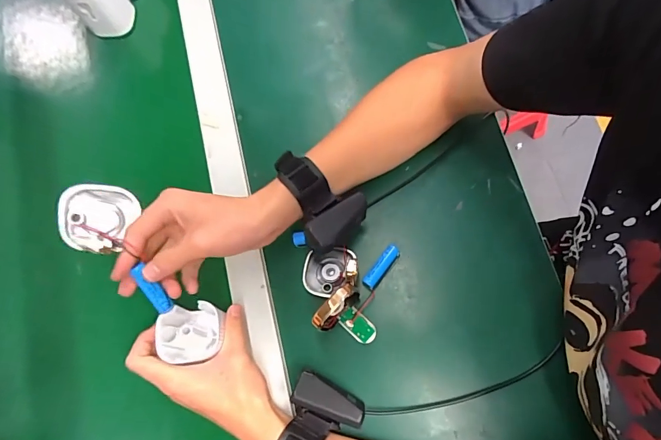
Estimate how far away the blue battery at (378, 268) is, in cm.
41.2
